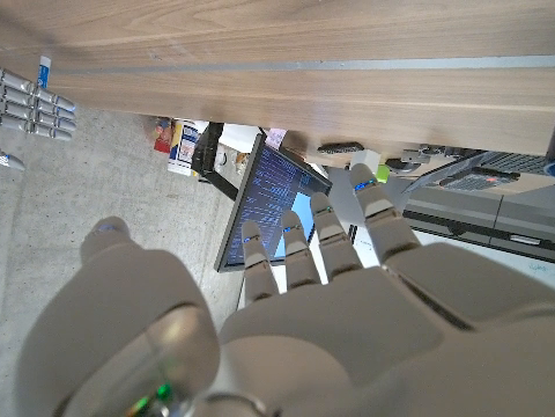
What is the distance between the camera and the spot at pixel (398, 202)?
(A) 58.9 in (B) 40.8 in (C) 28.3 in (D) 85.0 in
A
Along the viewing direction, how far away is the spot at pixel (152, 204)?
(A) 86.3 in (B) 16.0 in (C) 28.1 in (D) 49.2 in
D
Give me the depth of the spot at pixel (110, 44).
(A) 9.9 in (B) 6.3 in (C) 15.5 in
C
